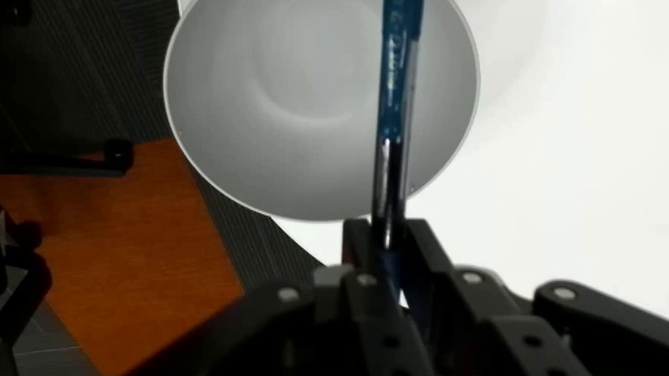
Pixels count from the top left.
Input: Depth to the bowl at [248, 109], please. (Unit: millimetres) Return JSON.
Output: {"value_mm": 372}
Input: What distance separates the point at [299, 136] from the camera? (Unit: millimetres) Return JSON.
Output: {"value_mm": 386}
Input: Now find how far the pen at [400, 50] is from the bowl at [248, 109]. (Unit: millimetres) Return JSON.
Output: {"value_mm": 219}
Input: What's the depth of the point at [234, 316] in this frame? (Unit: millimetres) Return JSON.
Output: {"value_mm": 111}
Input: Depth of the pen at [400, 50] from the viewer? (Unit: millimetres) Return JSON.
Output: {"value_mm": 167}
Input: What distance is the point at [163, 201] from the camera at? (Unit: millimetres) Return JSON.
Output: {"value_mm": 1542}
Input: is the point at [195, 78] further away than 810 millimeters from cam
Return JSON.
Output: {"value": false}
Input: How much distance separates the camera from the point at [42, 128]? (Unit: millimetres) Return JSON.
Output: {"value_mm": 1388}
